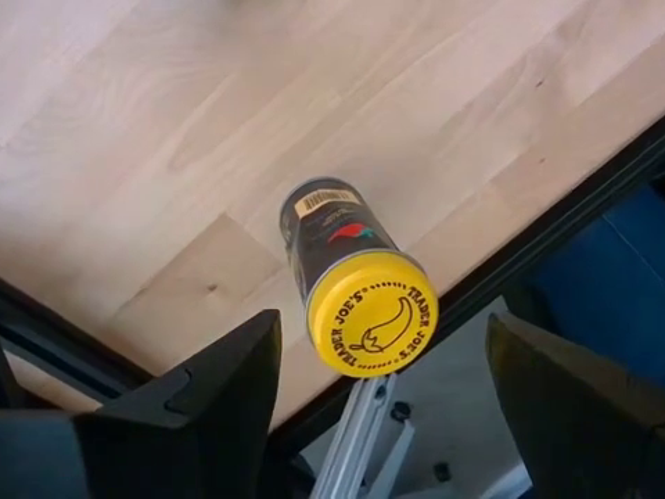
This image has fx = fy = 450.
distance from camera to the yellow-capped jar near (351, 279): 0.156 m
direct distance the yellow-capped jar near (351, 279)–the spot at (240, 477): 0.087 m
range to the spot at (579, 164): 0.287 m
